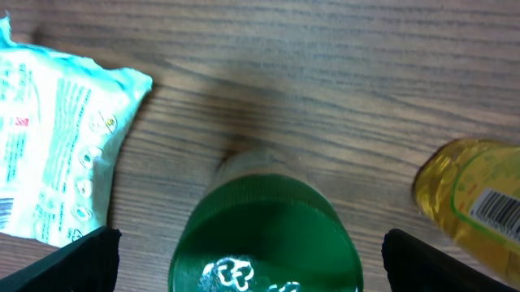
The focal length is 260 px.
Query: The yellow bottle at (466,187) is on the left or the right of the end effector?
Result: Right.
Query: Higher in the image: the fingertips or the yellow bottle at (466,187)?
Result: The yellow bottle at (466,187).
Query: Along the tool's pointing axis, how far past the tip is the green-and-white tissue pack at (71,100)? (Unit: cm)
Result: 5.4 centimetres.
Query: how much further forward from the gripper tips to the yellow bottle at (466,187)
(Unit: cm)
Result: 4.0 centimetres.
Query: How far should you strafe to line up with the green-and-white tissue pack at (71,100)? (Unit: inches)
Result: 3.6 inches to the left.
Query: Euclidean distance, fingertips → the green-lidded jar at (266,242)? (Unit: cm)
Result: 2.7 centimetres.
